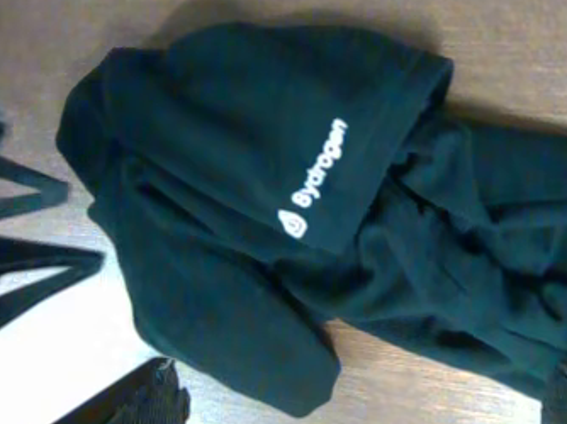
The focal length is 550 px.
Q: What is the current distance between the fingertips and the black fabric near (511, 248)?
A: It's 21.9 centimetres.
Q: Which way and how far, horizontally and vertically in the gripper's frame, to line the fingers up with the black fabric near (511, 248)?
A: It's 8.0 centimetres to the right and 8.3 centimetres down in the gripper's frame.
